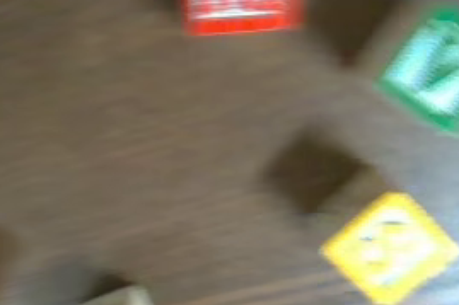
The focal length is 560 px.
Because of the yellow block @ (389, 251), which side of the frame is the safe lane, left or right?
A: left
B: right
A: left
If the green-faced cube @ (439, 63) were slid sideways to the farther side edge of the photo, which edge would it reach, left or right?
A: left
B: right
A: left
